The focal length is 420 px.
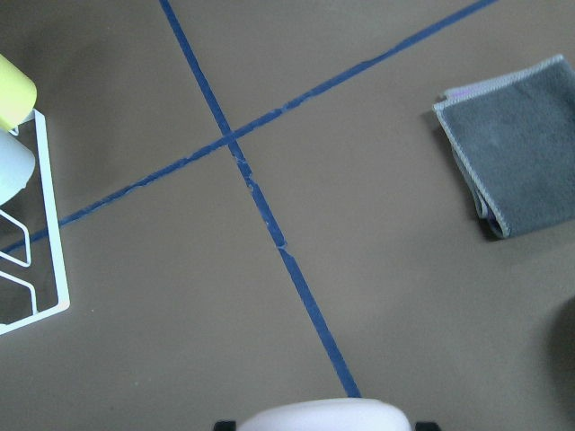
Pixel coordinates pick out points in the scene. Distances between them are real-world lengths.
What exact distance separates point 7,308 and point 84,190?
0.436 ft

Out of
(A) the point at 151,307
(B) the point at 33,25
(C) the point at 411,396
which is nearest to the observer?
(C) the point at 411,396

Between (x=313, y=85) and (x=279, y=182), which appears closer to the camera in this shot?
(x=279, y=182)

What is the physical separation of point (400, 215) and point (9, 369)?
38.2 cm

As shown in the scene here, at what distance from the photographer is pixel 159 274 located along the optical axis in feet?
1.259

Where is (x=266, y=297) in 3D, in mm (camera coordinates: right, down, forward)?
(-19, 72, 360)

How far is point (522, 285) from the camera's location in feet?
1.075

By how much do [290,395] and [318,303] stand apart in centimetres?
7.5

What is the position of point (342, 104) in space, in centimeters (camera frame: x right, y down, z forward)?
(5.3, -10.8, 40.8)

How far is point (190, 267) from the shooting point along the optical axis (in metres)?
0.381

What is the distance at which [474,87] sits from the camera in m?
0.378

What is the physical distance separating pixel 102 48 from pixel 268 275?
342mm

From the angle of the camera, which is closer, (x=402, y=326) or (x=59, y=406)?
(x=402, y=326)

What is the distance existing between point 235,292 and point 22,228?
0.785 feet

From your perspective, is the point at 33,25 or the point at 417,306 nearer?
the point at 417,306

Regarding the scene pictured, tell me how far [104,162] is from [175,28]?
178mm

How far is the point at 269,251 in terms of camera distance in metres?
0.372

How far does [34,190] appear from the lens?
1.434 ft

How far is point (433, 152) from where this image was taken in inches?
14.82

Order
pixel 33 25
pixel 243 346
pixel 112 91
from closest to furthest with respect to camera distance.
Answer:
pixel 243 346 → pixel 112 91 → pixel 33 25

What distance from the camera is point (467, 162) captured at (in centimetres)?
35.4

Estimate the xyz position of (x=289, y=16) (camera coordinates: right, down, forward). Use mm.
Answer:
(1, -216, 454)

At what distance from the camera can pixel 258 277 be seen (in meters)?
0.367
